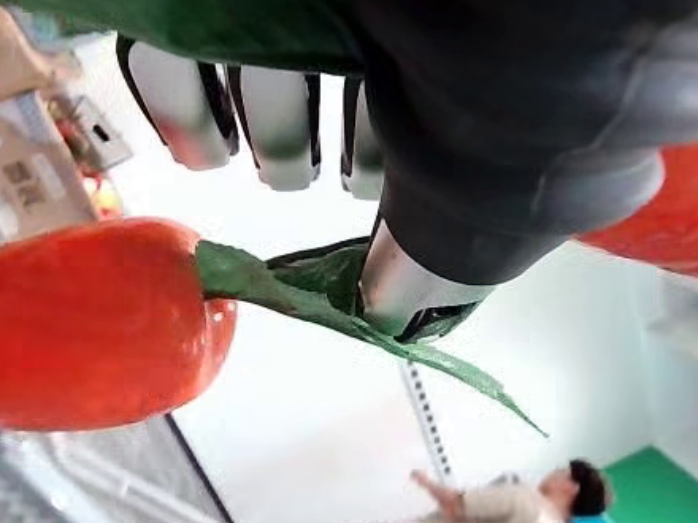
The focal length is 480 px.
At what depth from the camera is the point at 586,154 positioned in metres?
0.063

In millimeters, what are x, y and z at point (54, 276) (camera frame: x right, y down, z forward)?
(-89, 4, 143)

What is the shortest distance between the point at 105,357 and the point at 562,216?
133mm

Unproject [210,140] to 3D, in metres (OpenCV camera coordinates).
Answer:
(-0.034, -0.029, 0.115)

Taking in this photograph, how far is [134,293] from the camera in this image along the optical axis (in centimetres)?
14.2

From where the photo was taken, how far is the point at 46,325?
14.3 centimetres

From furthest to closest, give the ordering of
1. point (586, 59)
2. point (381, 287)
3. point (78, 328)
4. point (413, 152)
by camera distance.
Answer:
point (78, 328) → point (381, 287) → point (413, 152) → point (586, 59)

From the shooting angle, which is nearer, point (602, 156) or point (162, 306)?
point (602, 156)

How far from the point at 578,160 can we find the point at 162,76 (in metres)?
0.080

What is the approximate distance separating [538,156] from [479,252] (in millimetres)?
22

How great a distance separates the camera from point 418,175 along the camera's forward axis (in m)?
0.076

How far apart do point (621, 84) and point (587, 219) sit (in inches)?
0.99

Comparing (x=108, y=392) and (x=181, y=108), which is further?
(x=108, y=392)

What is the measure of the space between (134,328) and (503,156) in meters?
0.120

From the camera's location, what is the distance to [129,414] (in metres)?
0.154

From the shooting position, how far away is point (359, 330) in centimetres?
12.1

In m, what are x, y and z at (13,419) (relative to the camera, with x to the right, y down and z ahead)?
(-0.109, 0.051, 0.154)

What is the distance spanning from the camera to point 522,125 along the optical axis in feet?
0.199

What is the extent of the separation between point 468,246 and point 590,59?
0.119 ft

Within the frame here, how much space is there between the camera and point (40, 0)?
0.257 ft

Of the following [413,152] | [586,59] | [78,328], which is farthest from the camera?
[78,328]

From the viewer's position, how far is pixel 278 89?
0.331 ft
